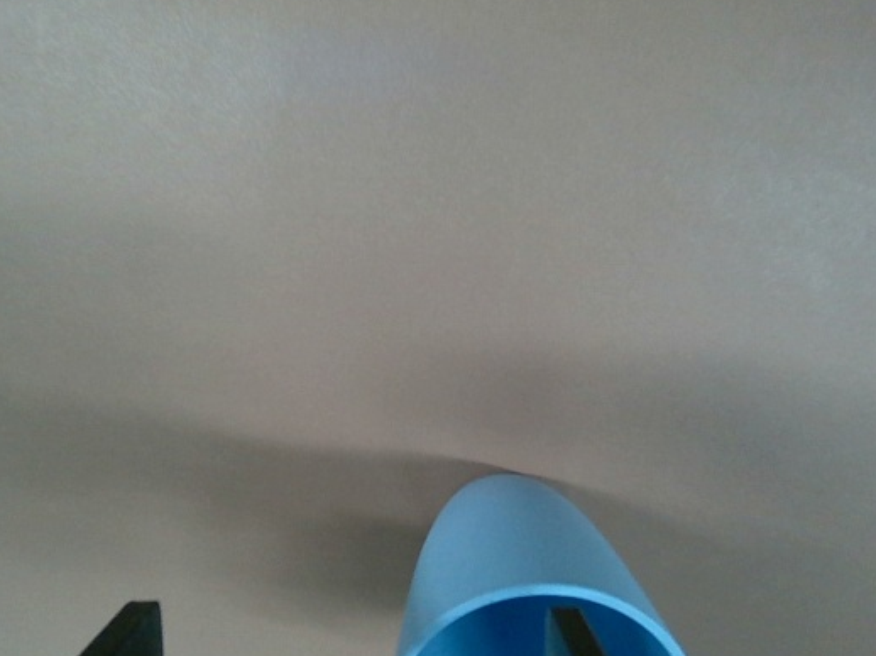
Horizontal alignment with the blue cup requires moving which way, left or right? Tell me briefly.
From what I can see, right.

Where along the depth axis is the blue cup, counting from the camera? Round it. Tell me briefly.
18 cm.

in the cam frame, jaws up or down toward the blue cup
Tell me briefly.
Direction: up.

